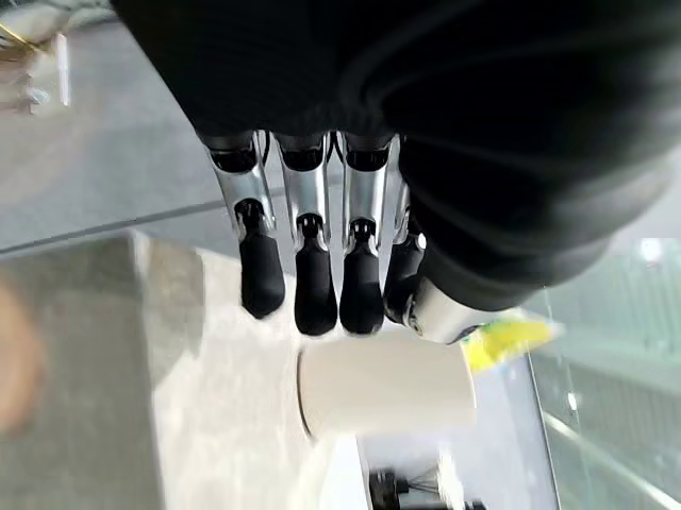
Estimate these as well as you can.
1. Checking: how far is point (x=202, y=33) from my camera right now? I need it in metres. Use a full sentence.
Point (x=202, y=33) appears at a camera distance of 0.058 metres.
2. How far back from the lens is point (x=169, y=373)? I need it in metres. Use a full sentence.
Point (x=169, y=373) sits 0.109 metres from the camera.
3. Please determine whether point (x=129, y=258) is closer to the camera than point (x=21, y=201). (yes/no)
yes
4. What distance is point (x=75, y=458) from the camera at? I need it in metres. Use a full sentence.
Point (x=75, y=458) is at a depth of 0.100 metres.
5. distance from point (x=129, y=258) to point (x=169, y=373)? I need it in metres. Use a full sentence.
Measured in 3D, the distance from point (x=129, y=258) to point (x=169, y=373) is 0.039 metres.
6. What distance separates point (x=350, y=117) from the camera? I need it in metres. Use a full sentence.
Point (x=350, y=117) lies at roughly 0.075 metres from the camera.
